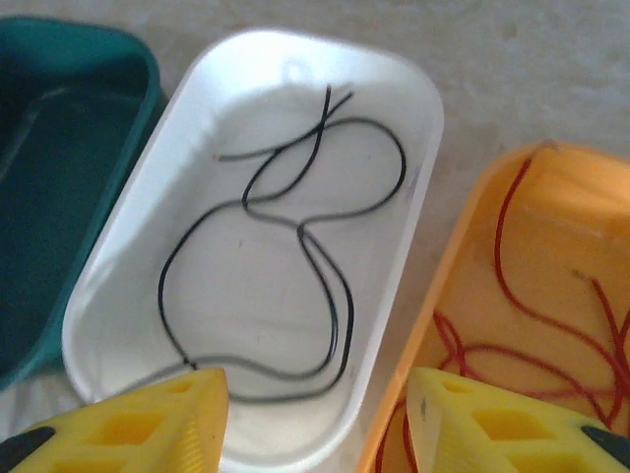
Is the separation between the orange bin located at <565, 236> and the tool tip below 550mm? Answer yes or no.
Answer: Yes.
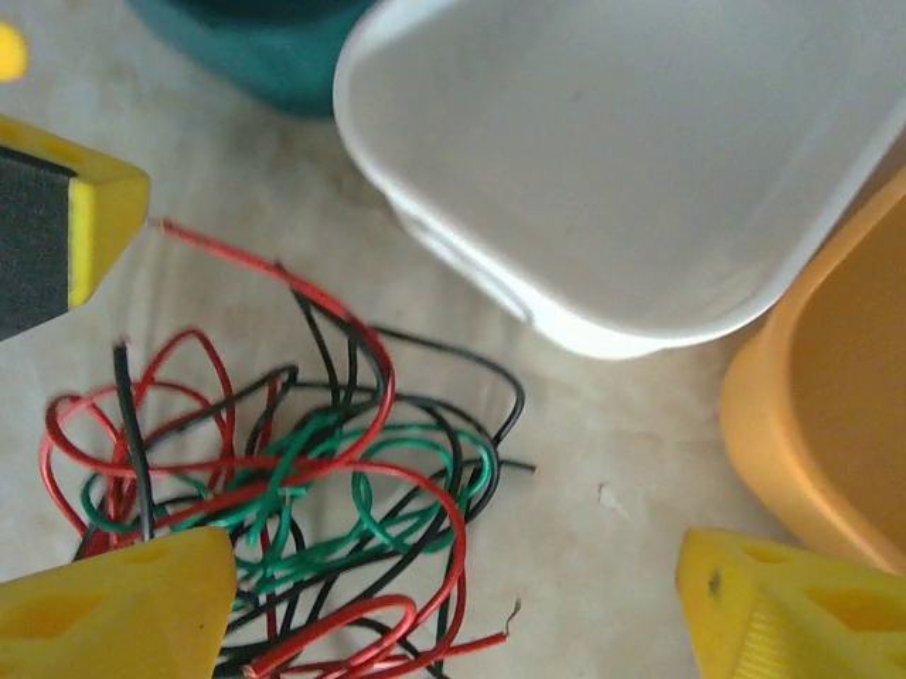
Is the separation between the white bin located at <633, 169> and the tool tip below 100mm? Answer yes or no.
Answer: No.
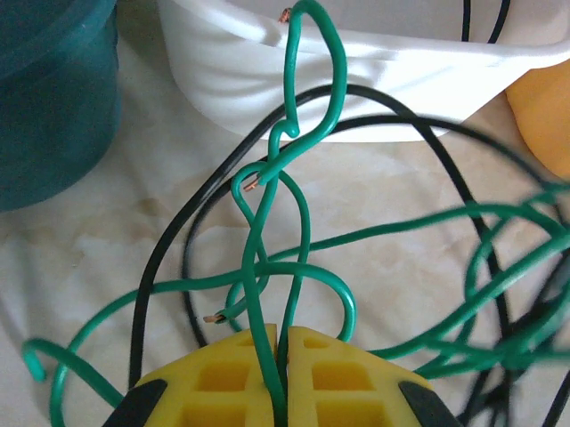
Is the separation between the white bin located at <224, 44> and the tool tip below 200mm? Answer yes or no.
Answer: Yes.
